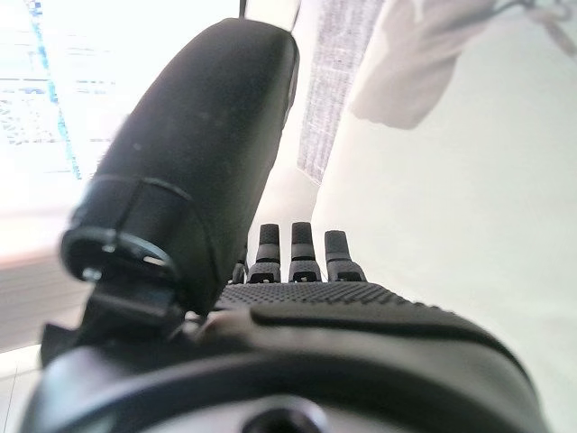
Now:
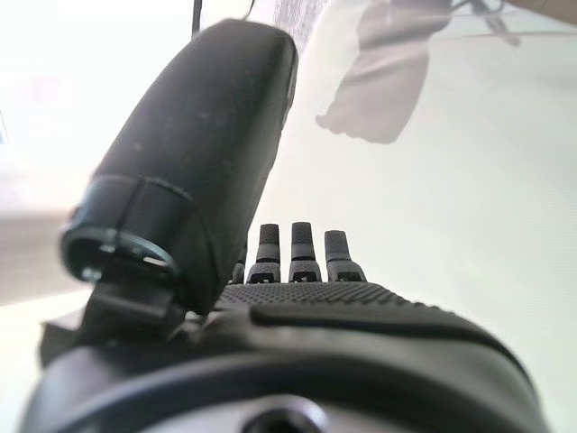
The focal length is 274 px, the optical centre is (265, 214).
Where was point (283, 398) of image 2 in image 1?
moved
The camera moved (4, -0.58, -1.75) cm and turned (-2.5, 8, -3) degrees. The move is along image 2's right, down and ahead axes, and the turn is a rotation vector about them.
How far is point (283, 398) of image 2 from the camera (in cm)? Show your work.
Same point in image 1: it moved, so can't triangulate
Depth by eye ≈ 4.9 cm
